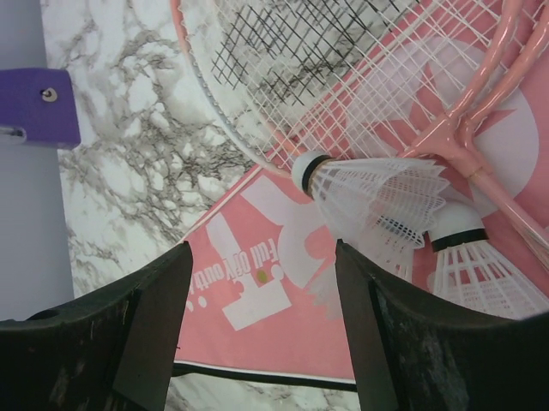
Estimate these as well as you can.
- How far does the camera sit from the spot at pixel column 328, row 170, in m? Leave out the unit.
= 0.177
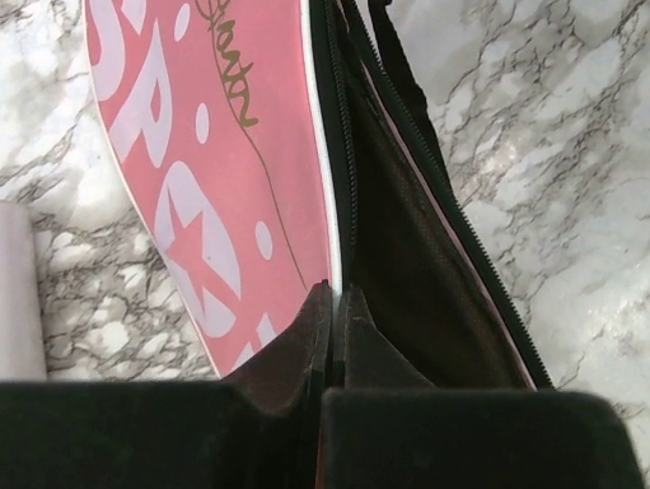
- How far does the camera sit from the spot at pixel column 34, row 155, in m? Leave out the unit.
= 0.388
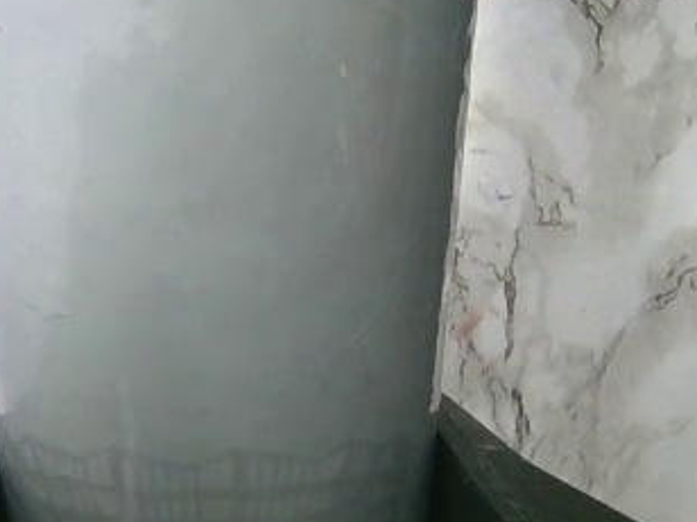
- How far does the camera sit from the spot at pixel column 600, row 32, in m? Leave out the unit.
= 0.341
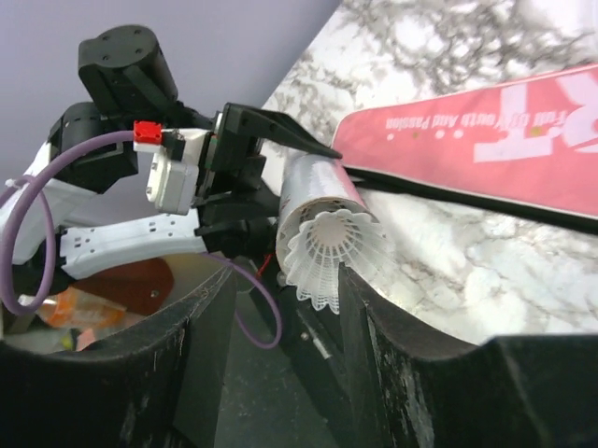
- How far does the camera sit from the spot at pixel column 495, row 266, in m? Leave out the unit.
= 0.428
